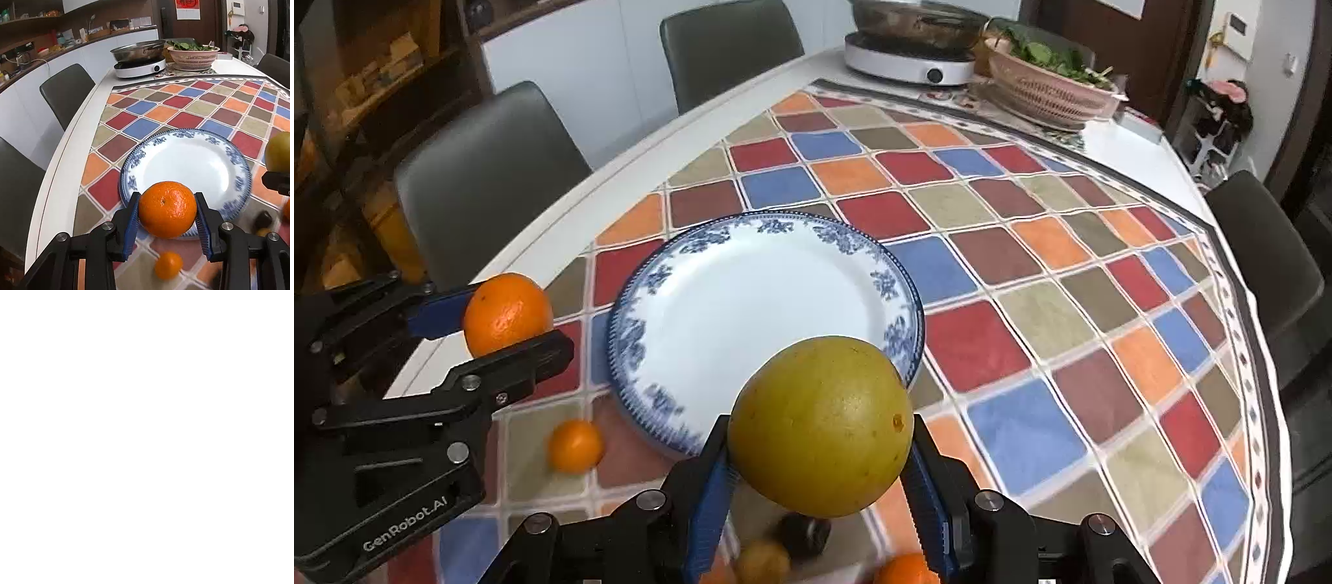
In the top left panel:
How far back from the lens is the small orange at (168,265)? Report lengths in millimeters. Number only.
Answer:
137
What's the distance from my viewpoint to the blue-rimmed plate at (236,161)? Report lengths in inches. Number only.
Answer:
9.4
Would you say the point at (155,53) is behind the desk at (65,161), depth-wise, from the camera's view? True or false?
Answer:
True
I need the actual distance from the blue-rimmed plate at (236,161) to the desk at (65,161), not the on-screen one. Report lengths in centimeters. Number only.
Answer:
36.3
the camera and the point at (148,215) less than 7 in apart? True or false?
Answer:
True
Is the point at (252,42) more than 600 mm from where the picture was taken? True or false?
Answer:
True
